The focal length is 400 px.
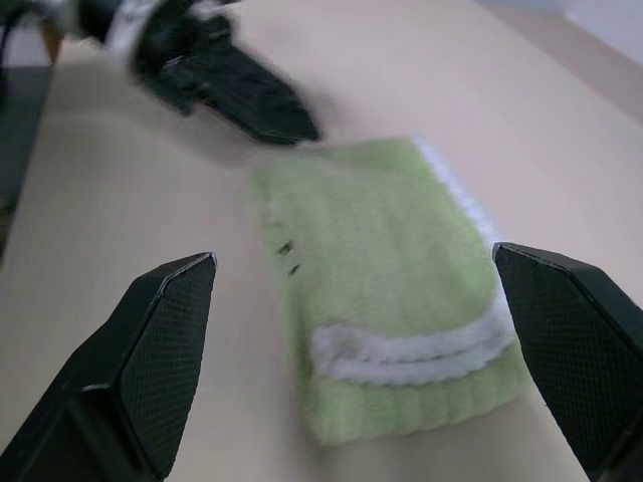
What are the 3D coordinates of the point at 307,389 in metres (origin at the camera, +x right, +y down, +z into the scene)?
(-0.003, 0.060, 0.160)

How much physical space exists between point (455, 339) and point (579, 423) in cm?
11.5

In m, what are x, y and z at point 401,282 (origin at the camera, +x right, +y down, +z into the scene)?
(0.043, 0.021, 0.201)

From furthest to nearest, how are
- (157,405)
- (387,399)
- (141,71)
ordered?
(141,71), (387,399), (157,405)

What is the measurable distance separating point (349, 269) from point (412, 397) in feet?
0.222

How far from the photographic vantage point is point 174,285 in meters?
0.075

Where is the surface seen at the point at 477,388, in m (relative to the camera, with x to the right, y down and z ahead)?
(0.069, 0.063, 0.168)

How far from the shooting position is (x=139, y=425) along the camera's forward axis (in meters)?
0.060

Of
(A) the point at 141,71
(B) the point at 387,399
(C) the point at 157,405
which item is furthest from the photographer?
(A) the point at 141,71

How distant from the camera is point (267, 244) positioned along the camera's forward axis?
8.16 inches

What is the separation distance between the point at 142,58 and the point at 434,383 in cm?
22.1

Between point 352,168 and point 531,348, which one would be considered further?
point 352,168

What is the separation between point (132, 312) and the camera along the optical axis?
0.066 metres

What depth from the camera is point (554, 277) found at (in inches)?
3.04

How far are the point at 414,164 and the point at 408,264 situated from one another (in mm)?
96

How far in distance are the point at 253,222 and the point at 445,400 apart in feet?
0.418

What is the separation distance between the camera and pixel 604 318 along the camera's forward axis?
0.063 meters

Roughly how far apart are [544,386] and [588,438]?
14 millimetres

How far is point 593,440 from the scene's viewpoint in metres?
0.066

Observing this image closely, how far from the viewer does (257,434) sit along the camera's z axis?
0.479 feet

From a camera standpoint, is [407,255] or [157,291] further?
[407,255]

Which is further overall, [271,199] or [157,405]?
[271,199]

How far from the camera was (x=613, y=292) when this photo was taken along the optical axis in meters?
0.068
